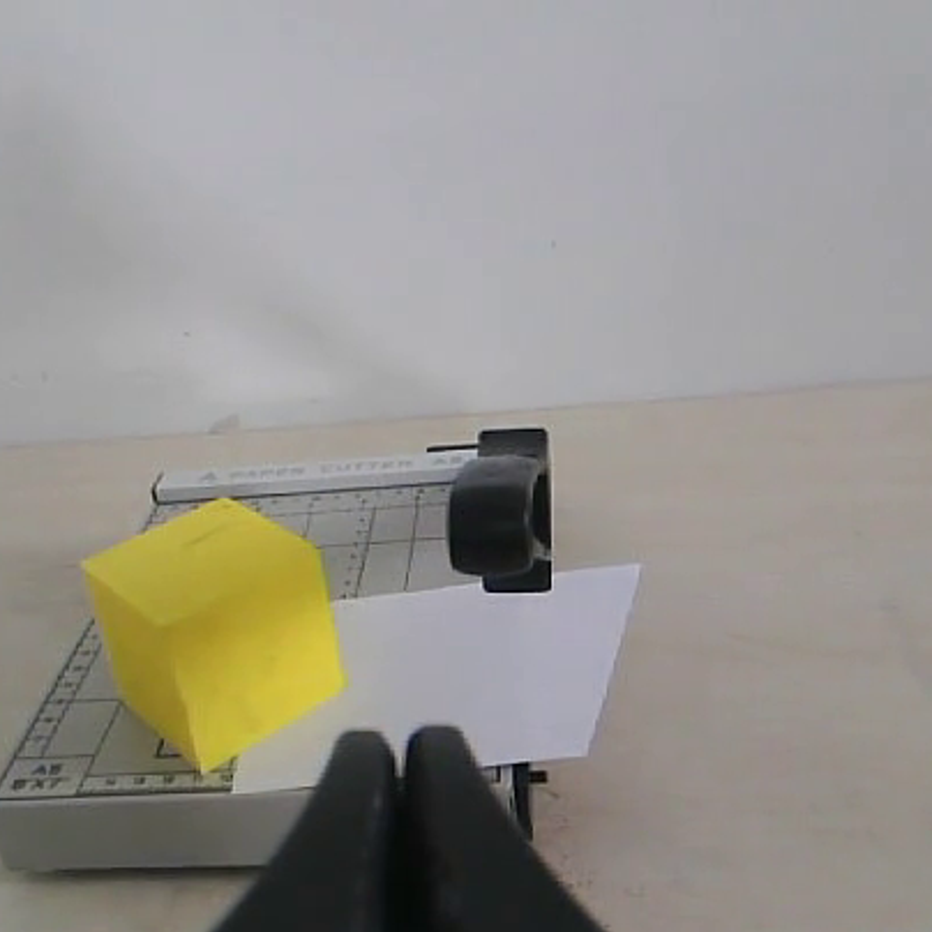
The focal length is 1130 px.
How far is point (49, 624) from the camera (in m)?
0.554
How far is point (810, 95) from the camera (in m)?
0.583
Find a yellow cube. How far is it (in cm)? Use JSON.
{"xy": [215, 628], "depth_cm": 36.3}
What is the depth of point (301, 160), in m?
0.631
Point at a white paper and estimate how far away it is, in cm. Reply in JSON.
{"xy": [487, 658], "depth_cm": 41.6}
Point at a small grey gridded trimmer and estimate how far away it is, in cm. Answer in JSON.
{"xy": [86, 739], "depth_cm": 40.8}
